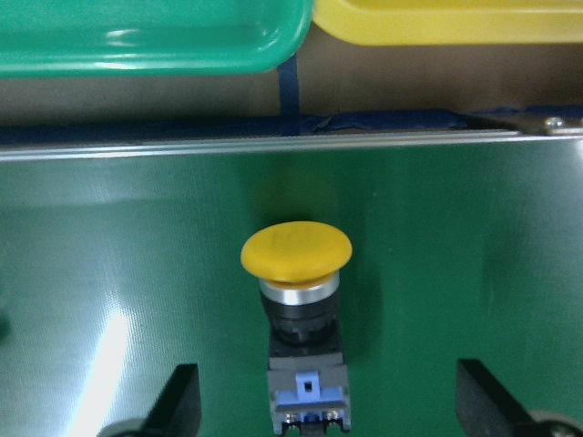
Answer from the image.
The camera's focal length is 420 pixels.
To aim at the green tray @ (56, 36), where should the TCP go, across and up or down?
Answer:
Roughly 12.4 centimeters to the left and 13.8 centimeters up.
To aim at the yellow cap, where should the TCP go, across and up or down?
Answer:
Roughly 1.2 centimeters to the left and 4.6 centimeters up.
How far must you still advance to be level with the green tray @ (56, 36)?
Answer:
5.3 centimeters forward.
